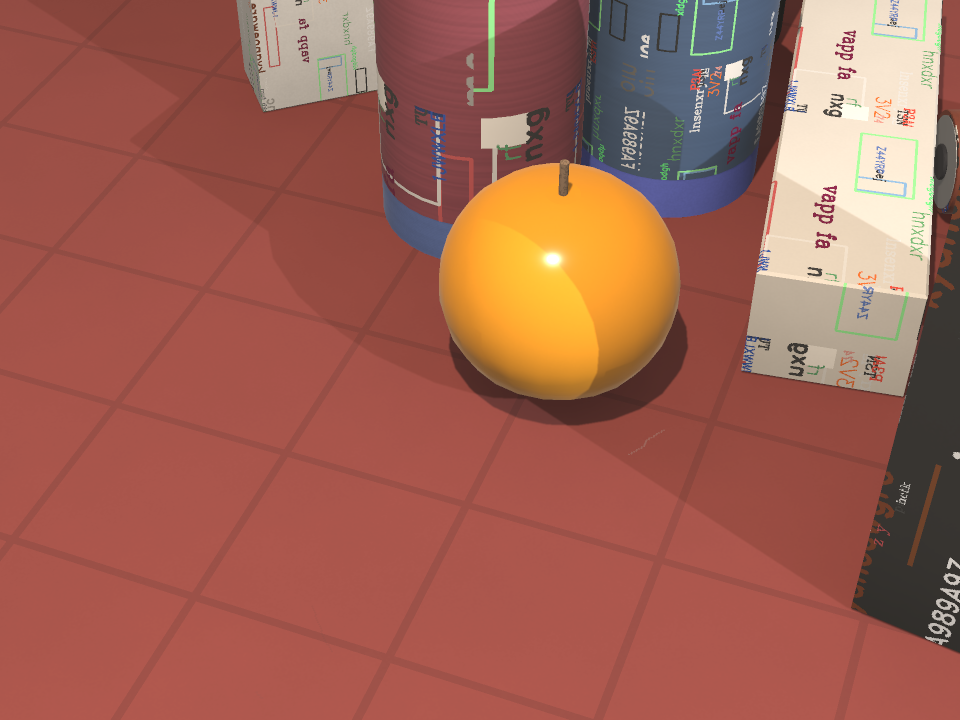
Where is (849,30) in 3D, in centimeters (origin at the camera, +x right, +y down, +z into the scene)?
(12.1, -10.8, 52.8)

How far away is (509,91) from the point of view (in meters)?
0.46

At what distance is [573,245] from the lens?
41.6 cm

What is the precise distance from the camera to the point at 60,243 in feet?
1.66

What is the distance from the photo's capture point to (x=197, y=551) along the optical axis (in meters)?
0.42

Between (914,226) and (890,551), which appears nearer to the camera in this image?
(890,551)

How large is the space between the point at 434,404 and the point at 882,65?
186 millimetres

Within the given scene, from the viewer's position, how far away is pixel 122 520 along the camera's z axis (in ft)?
1.39

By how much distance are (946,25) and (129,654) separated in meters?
0.39

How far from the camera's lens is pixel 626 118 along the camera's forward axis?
19.53 inches

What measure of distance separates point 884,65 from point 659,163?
8.0 cm

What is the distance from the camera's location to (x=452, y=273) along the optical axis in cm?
43.0

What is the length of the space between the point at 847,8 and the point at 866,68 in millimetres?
36

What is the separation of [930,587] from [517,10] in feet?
0.61

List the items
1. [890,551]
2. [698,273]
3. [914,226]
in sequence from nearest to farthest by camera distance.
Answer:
[890,551], [914,226], [698,273]

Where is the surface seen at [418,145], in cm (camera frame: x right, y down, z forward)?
(-1.8, -6.4, 47.6)

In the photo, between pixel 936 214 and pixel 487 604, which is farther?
pixel 936 214

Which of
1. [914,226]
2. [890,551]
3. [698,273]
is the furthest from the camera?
[698,273]

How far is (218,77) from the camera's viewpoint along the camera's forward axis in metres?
0.58

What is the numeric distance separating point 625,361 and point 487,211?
54 millimetres

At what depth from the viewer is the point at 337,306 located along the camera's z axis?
48.6 cm

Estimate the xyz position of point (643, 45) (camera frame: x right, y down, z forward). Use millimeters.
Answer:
(48, -93, 476)
